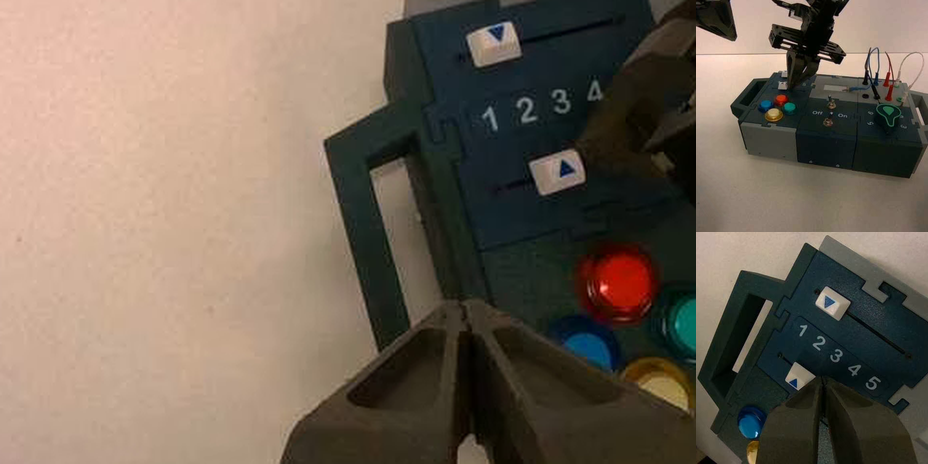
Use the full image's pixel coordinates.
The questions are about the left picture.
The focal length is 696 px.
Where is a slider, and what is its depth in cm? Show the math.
Pixel: (559, 172)
Edges: (533, 180), (583, 163)
Span in the image = sqrt((583 - 533)^2 + (180 - 163)^2) = 53 px
True span ≈ 2.1 cm
Depth = focal length * true span / span in the image = 696 * 2.1 / 53 = 27.6 cm
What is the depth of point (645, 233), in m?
0.28
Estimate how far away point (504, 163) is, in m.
0.28
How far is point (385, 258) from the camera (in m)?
0.27
